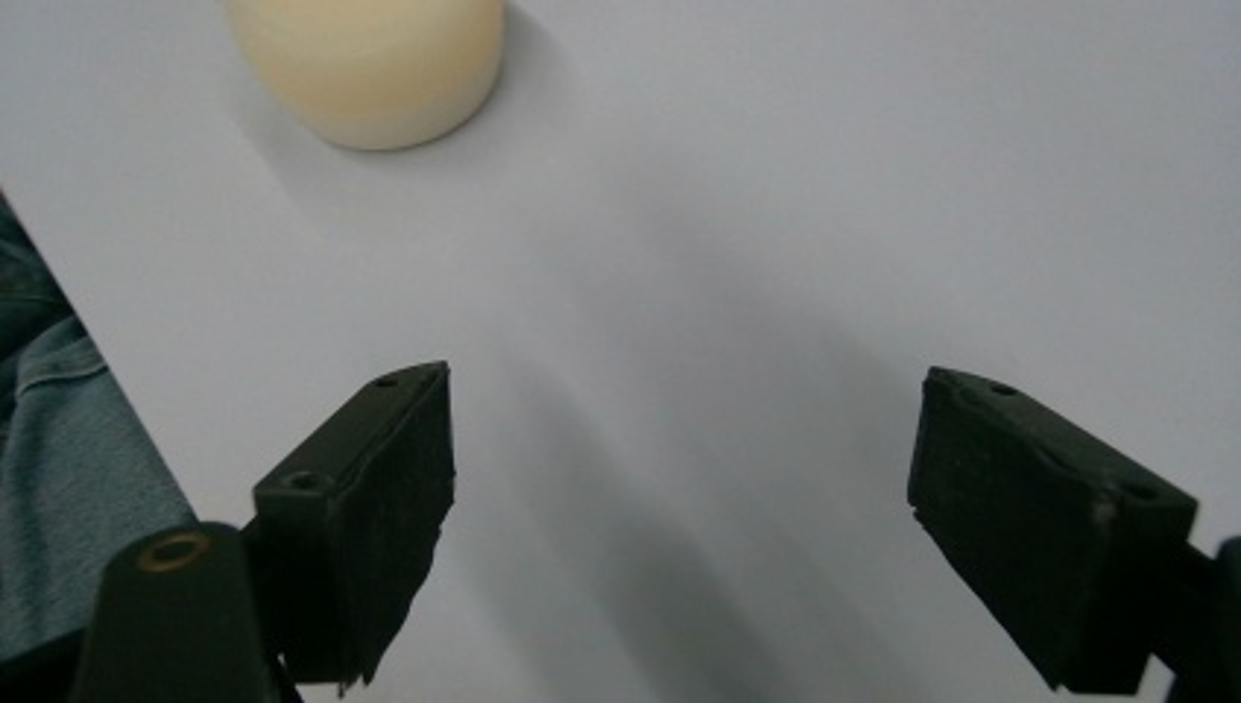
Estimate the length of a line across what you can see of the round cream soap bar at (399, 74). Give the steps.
Real span ~ 5.7 cm
Edges: (259, 74), (496, 74)
Span in pixels = 496 - 259 = 237 px
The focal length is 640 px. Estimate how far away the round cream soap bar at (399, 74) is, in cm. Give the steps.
Distance from the camera = focal length * real span / span in pixels = 640 * 5.7 / 237 = 15.4 cm
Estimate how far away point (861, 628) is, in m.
0.129
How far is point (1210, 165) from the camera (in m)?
0.163
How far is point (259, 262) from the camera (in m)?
0.165
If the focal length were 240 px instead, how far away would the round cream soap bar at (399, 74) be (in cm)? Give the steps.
Distance from the camera = focal length * real span / span in pixels = 240 * 5.7 / 237 = 5.8 cm
